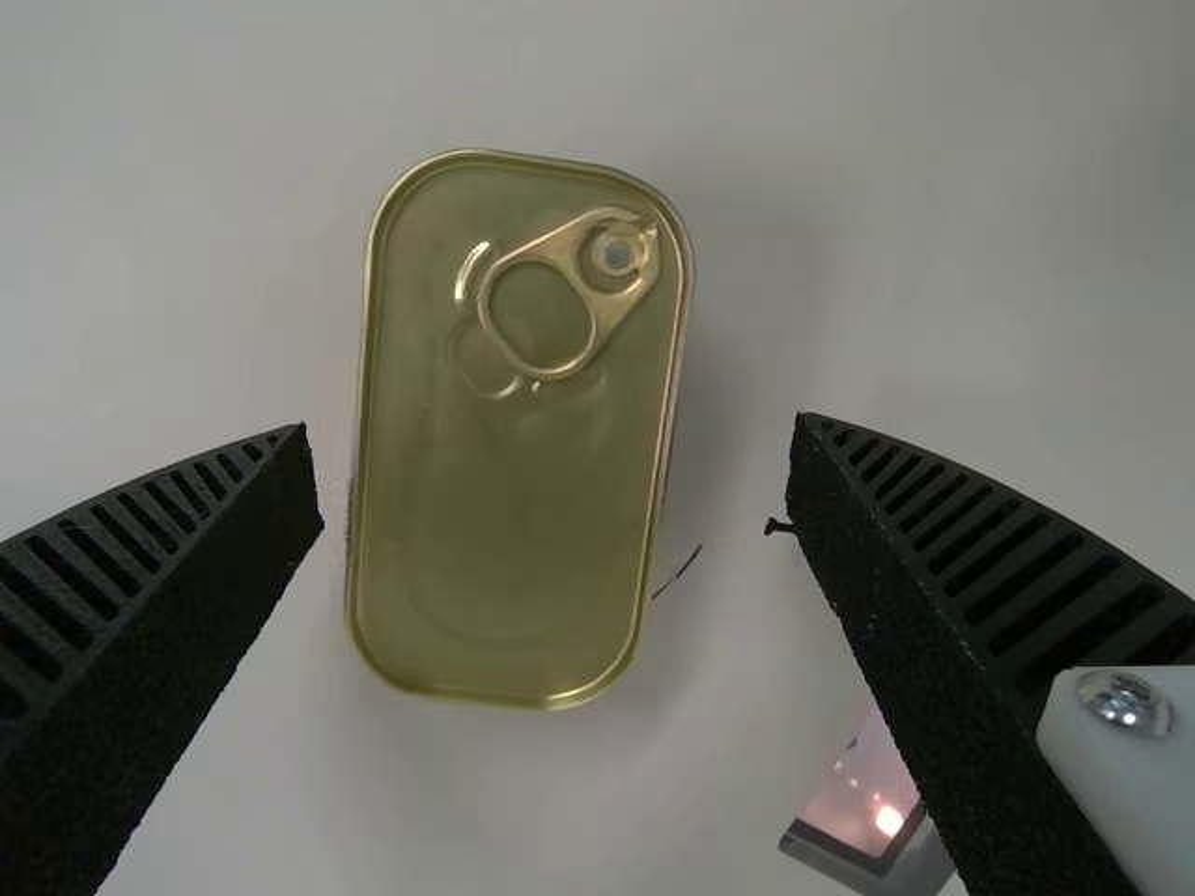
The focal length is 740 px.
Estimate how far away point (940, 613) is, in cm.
7.5
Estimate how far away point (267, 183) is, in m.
0.171
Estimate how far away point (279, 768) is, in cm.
19.7
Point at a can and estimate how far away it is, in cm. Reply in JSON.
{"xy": [529, 279], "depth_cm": 13.4}
